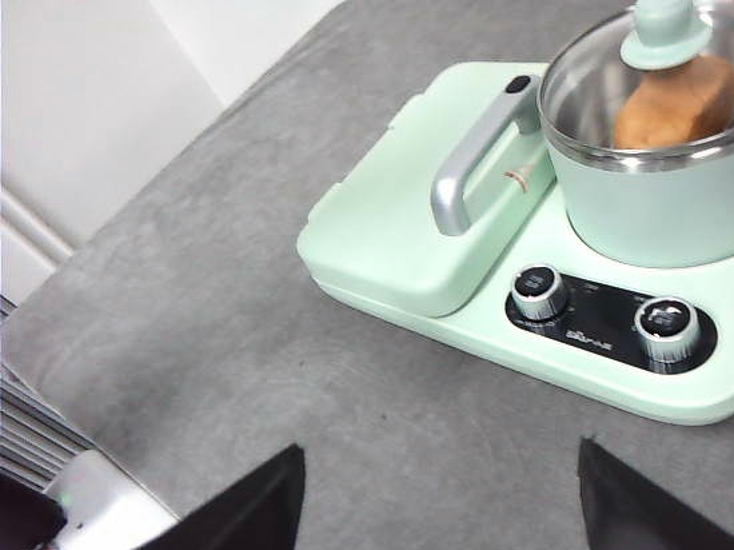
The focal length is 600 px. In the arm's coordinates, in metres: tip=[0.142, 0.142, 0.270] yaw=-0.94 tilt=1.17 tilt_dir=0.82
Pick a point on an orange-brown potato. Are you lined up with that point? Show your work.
Orange-brown potato: pixel (674, 106)
Where the gripper would land if lowered straight down: below the image
Gap right in the image ≈ 0.099 m
Gap up in the image ≈ 0.267 m
Image right, in the arm's axes = (cos(yaw), sin(yaw)) = (cos(-0.94), sin(-0.94)) = (0.590, -0.808)
Image up, in the arm's axes = (-sin(yaw), cos(yaw)) = (0.808, 0.590)
Move = gap right * image right + gap up * image up = 0.099 * (0.590, -0.808) + 0.267 * (0.808, 0.590) = (0.274, 0.078) m
Target = tip + move = (0.142, 0.142) + (0.274, 0.078) = (0.416, 0.220) m
Distance to move = sqrt(0.274^2 + 0.078^2) = 0.285 m
Lined up (within 0.02 m)? 0.285 >= 0.02, so no
